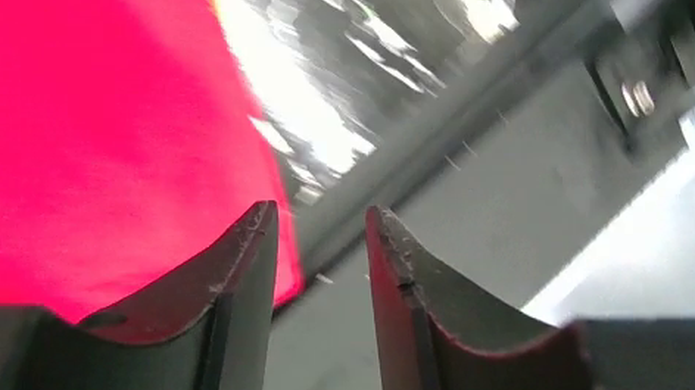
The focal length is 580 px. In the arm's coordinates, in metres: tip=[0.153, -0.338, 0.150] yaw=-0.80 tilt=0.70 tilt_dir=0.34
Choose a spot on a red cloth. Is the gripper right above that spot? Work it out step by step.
Red cloth: pixel (56, 137)
Going straight down, the gripper lands at: (229, 121)
Offset right in the image ≈ -0.077 m
Offset up in the image ≈ -0.003 m
Image right, in the arm's axes = (cos(yaw), sin(yaw)) = (cos(-0.80), sin(-0.80)) = (0.697, -0.717)
Image up, in the arm's axes = (-sin(yaw), cos(yaw)) = (0.717, 0.697)
Move = offset right * image right + offset up * image up = -0.077 * (0.697, -0.717) + (-0.003) * (0.717, 0.697) = (-0.056, 0.053) m
New position = tip + move = (0.153, -0.338) + (-0.056, 0.053) = (0.097, -0.285) m
Distance to move = sqrt((-0.056)^2 + 0.053^2) = 0.077 m
Lined up (within 0.02 m)? 0.077 >= 0.02, so no
